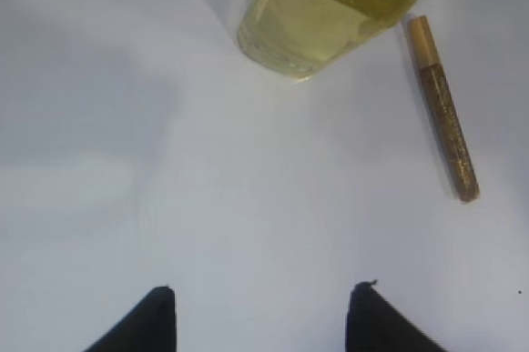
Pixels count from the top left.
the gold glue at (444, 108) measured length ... 130 mm.
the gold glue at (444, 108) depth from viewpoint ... 302 mm.
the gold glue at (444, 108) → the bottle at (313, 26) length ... 150 mm.
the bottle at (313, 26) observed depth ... 193 mm.
